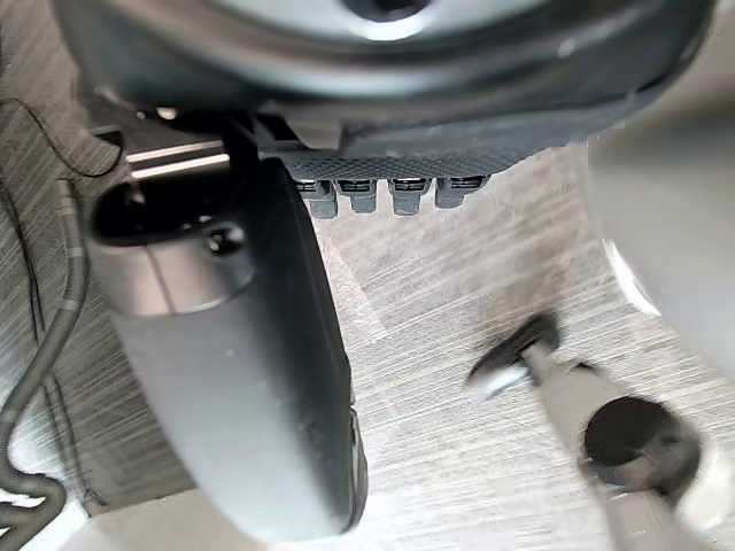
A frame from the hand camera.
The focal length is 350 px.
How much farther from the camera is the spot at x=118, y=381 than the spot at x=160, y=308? 91.7 centimetres
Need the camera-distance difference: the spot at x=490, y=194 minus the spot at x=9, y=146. -22.7 centimetres
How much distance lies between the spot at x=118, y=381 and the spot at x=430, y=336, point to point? 87.8 centimetres
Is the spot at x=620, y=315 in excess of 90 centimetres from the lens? no
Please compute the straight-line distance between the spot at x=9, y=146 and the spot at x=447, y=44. 117.9 centimetres
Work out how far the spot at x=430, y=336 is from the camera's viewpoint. 68.3 centimetres
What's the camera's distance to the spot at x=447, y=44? 4.3 centimetres
